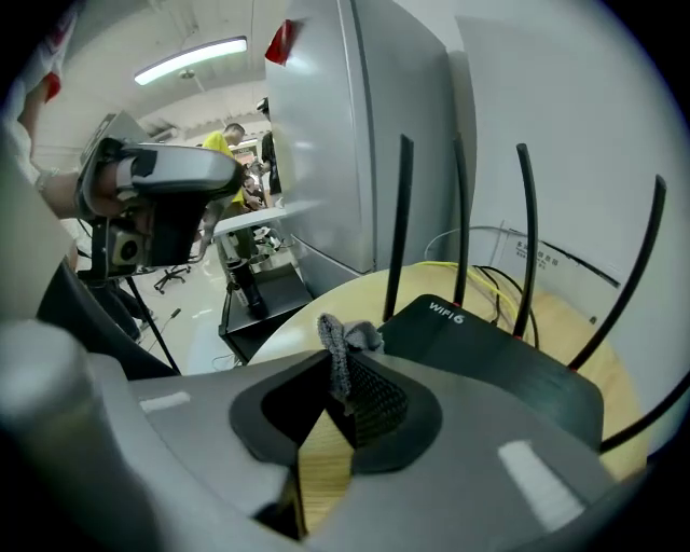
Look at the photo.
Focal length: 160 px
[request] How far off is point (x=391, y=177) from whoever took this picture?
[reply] 32.4 cm
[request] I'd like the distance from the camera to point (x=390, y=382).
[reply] 6.4 cm
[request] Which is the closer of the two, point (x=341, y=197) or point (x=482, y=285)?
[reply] Point (x=482, y=285)
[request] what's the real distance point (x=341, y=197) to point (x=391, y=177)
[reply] 12.4 cm
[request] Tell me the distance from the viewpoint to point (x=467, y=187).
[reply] 12.4 cm
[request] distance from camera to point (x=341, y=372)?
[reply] 9.7 cm
